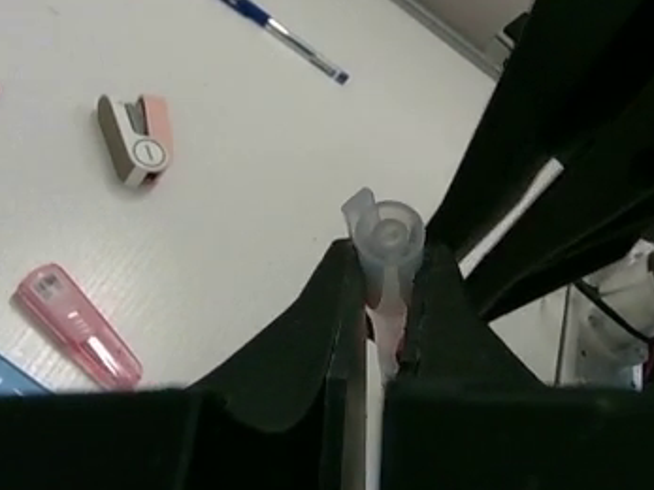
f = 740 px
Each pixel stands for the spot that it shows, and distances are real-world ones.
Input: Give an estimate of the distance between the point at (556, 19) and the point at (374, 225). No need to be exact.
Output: Roughly 6 centimetres.
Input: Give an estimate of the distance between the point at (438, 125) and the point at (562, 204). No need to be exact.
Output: Roughly 54 centimetres.
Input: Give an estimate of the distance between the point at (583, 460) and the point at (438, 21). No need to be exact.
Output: Roughly 79 centimetres.
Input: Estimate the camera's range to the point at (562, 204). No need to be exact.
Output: Looks like 16 centimetres.
